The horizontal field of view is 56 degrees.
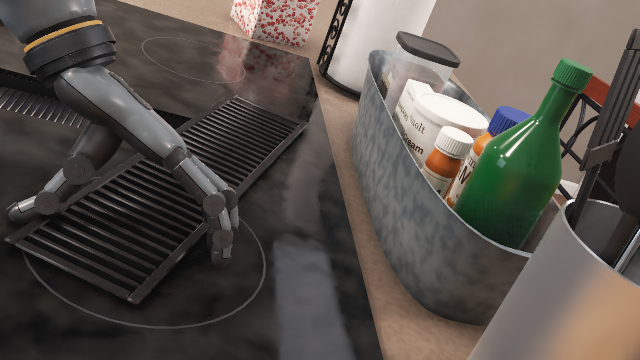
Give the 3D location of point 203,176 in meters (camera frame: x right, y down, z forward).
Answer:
(-0.089, -0.003, 0.462)

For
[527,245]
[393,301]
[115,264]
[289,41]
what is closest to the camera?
[115,264]

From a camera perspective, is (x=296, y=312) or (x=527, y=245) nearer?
(x=296, y=312)

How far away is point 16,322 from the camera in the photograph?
0.39 metres

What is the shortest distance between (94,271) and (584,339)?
1.112 feet

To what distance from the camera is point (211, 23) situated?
1104 millimetres

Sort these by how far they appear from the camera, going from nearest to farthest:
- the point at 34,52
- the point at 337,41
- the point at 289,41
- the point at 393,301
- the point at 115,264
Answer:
the point at 34,52
the point at 115,264
the point at 393,301
the point at 337,41
the point at 289,41

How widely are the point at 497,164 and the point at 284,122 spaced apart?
347mm

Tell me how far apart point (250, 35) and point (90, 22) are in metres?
0.69

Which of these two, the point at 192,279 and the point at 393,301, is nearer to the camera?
the point at 192,279

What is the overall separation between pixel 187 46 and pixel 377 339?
61.0 cm

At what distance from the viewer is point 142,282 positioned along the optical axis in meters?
0.46

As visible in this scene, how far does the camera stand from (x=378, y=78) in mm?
900

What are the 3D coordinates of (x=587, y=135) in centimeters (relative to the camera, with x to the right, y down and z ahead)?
(152.7, -25.4, 345.7)

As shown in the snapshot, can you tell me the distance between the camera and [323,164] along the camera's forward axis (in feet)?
2.44

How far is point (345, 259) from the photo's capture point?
1.914 ft

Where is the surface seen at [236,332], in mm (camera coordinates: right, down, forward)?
(-62, 114, 452)

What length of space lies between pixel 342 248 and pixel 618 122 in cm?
28.9

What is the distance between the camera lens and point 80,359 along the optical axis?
38.6 cm

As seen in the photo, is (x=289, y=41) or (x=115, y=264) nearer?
(x=115, y=264)

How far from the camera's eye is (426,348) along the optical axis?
521 mm

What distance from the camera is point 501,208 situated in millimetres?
524

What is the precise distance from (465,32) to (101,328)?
2.93 meters
